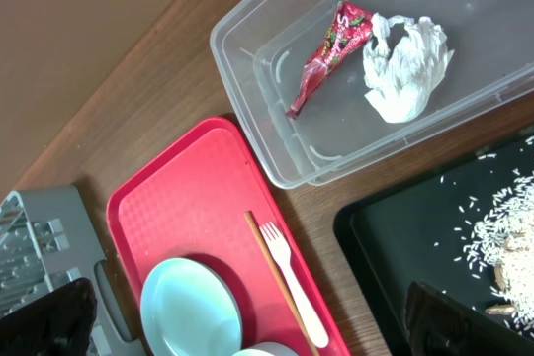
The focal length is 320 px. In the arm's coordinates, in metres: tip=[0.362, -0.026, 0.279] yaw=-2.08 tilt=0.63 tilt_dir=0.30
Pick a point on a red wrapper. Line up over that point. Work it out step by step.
Red wrapper: at (349, 31)
Where the gripper would land: (374, 208)
Offset right in the picture: about -0.023 m
Offset up in the picture: about 0.190 m
Picture right, in the arm's axes = (cos(yaw), sin(yaw)) = (cos(-2.08), sin(-2.08)) = (-0.487, -0.873)
Picture up, in the arm's axes = (-sin(yaw), cos(yaw)) = (0.873, -0.487)
Move = offset right * picture right + offset up * picture up = -0.023 * (-0.487, -0.873) + 0.190 * (0.873, -0.487) = (0.177, -0.072) m
New position = tip + move = (0.362, -0.026) + (0.177, -0.072) = (0.539, -0.098) m
Length of the move = sqrt(0.177^2 + (-0.072)^2) = 0.191 m
Lined up already (within 0.02 m)? 0.191 >= 0.02, so no
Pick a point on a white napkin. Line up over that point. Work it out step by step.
White napkin: at (402, 78)
Where the gripper would land: (374, 208)
Offset right in the picture: about 0.030 m
Offset up in the picture: about 0.127 m
Picture right, in the arm's axes = (cos(yaw), sin(yaw)) = (cos(-2.08), sin(-2.08)) = (-0.487, -0.873)
Picture up, in the arm's axes = (-sin(yaw), cos(yaw)) = (0.873, -0.487)
Move = offset right * picture right + offset up * picture up = 0.030 * (-0.487, -0.873) + 0.127 * (0.873, -0.487) = (0.096, -0.088) m
New position = tip + move = (0.362, -0.026) + (0.096, -0.088) = (0.458, -0.114) m
Length of the move = sqrt(0.096^2 + (-0.088)^2) = 0.130 m
Lined up already (within 0.02 m)? 0.130 >= 0.02, so no
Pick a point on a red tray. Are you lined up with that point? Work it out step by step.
Red tray: at (178, 207)
Where the gripper would land: (374, 208)
Offset right in the picture: about -0.279 m
Offset up in the picture: about -0.013 m
Picture right, in the arm's axes = (cos(yaw), sin(yaw)) = (cos(-2.08), sin(-2.08)) = (-0.487, -0.873)
Picture up, in the arm's axes = (-sin(yaw), cos(yaw)) = (0.873, -0.487)
Move = offset right * picture right + offset up * picture up = -0.279 * (-0.487, -0.873) + (-0.013) * (0.873, -0.487) = (0.125, 0.250) m
New position = tip + move = (0.362, -0.026) + (0.125, 0.250) = (0.487, 0.224) m
Length of the move = sqrt(0.125^2 + 0.250^2) = 0.280 m
Lined up (within 0.02 m)? 0.280 >= 0.02, so no
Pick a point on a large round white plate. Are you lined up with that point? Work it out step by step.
Large round white plate: at (189, 311)
Where the gripper would land: (374, 208)
Offset right in the picture: about -0.258 m
Offset up in the picture: about -0.167 m
Picture right, in the arm's axes = (cos(yaw), sin(yaw)) = (cos(-2.08), sin(-2.08)) = (-0.487, -0.873)
Picture up, in the arm's axes = (-sin(yaw), cos(yaw)) = (0.873, -0.487)
Move = offset right * picture right + offset up * picture up = -0.258 * (-0.487, -0.873) + (-0.167) * (0.873, -0.487) = (-0.020, 0.307) m
New position = tip + move = (0.362, -0.026) + (-0.020, 0.307) = (0.342, 0.281) m
Length of the move = sqrt((-0.020)^2 + 0.307^2) = 0.308 m
Lined up (within 0.02 m)? 0.308 >= 0.02, so no
